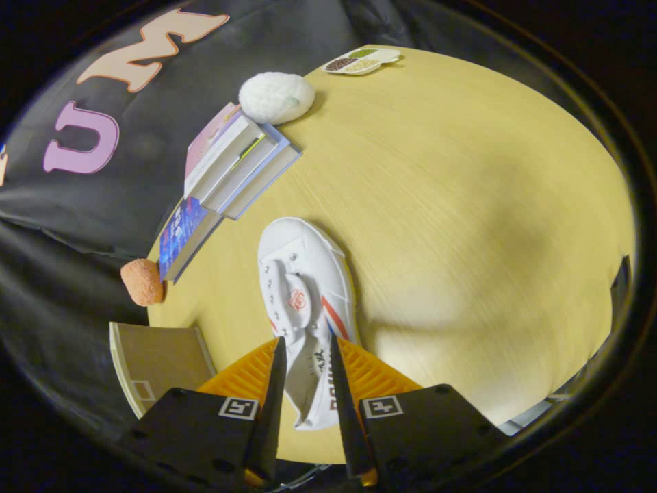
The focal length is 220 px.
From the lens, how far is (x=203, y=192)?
0.299 meters

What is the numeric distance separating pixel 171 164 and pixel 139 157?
128mm

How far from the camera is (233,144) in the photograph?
261 millimetres

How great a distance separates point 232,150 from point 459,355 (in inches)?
14.62

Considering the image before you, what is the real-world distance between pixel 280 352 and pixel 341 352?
0.118ft

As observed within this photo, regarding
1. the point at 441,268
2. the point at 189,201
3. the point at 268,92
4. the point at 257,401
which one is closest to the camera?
the point at 257,401

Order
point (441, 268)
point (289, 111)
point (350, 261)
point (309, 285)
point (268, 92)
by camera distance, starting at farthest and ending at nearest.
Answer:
point (289, 111) > point (268, 92) > point (350, 261) > point (309, 285) > point (441, 268)

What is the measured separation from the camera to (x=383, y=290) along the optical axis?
0.622ft

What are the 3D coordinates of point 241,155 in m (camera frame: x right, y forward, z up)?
(-0.123, 0.283, 0.153)

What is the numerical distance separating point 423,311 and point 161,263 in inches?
21.99

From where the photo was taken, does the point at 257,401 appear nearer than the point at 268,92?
Yes

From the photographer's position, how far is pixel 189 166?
34.1 centimetres

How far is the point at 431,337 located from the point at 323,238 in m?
0.136

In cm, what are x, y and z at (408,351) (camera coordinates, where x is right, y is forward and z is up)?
(6.8, 15.8, -9.8)

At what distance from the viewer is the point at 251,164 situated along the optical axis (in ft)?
0.980

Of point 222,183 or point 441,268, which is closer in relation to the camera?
point 441,268

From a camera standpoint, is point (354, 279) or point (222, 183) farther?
point (222, 183)

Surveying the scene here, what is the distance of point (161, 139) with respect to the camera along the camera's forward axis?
0.465 metres

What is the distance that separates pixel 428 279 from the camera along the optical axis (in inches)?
6.69

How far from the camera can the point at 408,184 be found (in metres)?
0.205

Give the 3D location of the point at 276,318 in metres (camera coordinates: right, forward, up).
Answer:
(-0.047, 0.189, -0.075)

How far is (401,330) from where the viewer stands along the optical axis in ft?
0.553

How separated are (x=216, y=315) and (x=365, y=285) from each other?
0.869 ft
